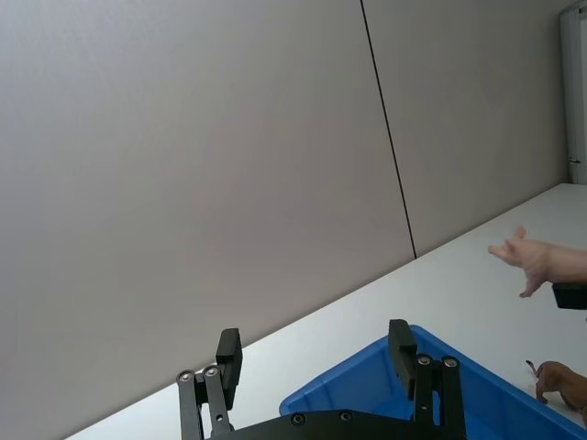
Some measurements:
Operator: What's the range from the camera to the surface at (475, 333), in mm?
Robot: 459 mm.
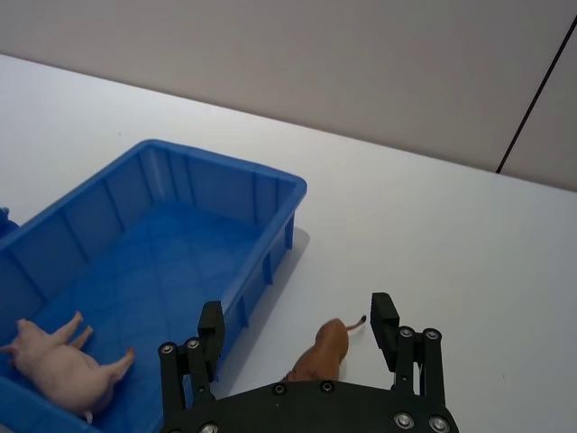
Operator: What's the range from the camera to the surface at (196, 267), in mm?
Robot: 328 mm.
